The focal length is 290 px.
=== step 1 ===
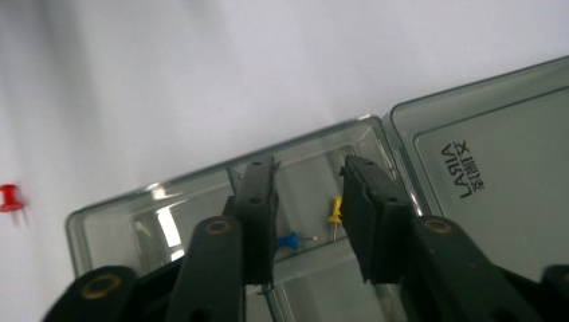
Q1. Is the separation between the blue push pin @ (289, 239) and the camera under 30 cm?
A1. Yes.

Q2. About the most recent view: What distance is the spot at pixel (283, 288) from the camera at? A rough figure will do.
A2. 15 cm.

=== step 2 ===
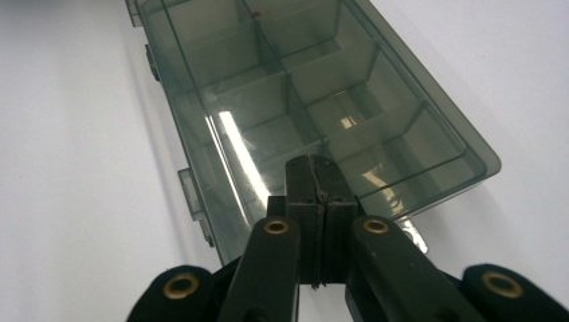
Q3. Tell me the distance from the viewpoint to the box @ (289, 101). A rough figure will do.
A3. 19 cm.

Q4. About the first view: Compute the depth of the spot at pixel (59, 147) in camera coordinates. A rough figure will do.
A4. 16 cm.

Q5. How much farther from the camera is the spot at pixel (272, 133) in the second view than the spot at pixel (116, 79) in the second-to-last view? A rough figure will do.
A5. 3 cm.

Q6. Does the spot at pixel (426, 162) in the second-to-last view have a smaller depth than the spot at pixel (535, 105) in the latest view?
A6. Yes.

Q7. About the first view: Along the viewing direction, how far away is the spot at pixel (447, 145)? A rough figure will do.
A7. 14 cm.

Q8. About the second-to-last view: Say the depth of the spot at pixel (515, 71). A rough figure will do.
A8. 15 cm.

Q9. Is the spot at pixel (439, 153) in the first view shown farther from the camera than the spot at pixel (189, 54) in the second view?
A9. No.

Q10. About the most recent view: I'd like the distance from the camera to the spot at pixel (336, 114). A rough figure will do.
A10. 20 cm.

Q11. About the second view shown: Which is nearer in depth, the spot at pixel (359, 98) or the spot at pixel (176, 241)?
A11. The spot at pixel (176, 241).

